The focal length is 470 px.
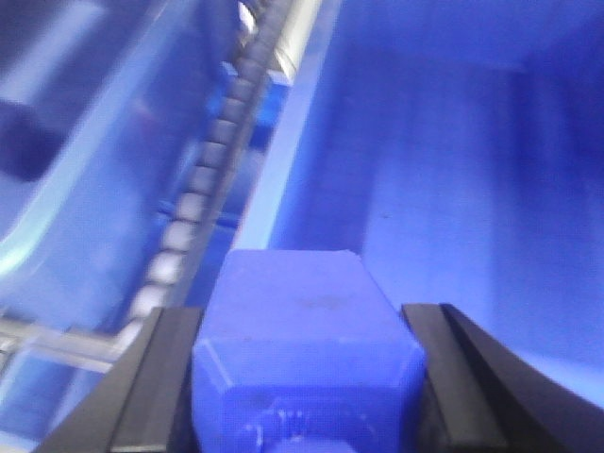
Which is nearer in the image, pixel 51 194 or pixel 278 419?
pixel 278 419

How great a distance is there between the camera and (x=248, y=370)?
0.240ft

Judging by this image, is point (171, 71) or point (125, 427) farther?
point (171, 71)

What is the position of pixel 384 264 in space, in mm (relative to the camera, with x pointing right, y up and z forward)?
(77, -51, 437)

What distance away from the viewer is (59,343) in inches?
15.63

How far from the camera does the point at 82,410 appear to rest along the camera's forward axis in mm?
73

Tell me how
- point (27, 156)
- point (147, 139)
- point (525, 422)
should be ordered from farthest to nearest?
point (27, 156), point (147, 139), point (525, 422)

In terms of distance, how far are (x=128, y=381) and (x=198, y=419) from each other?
0.044 ft

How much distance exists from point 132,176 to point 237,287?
0.308 metres

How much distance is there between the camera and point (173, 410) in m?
0.073

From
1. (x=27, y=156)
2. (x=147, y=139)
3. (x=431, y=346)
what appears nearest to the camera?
(x=431, y=346)

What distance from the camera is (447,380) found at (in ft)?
0.272

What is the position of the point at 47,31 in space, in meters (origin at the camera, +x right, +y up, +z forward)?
(-0.329, 0.232, 0.613)

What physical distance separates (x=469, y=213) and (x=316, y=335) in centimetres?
43.1

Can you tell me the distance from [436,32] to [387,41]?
0.060 m

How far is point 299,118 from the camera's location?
1.051 feet

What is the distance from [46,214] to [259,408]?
0.253 m

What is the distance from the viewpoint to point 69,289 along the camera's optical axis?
0.339 metres

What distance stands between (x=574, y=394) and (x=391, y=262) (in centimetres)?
36.7

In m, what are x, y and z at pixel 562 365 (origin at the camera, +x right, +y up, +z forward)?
(0.215, -0.129, 0.392)

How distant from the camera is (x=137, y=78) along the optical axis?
0.342 m

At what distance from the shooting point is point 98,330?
1.314 ft

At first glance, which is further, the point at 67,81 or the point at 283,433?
the point at 67,81
